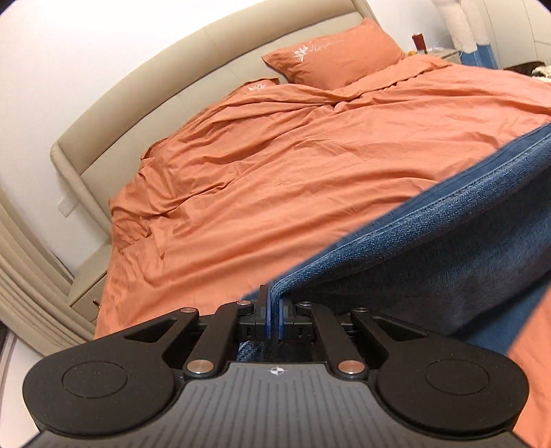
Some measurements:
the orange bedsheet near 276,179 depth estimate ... 65.5 cm
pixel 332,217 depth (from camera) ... 44.8 cm
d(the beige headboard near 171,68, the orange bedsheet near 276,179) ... 87.4 cm
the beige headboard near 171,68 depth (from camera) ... 97.6 cm
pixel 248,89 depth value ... 100.4 cm
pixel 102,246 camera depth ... 131.1 cm
